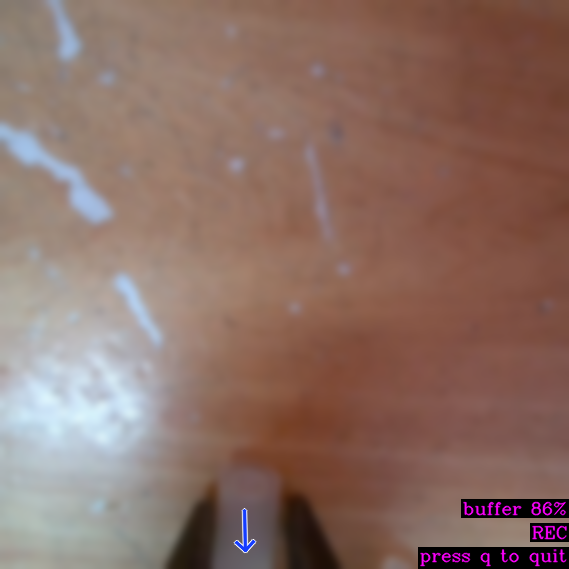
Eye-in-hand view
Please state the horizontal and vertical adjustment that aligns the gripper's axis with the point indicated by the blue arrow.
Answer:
Roughly 0.1 centimetres left and 0.6 centimetres down.
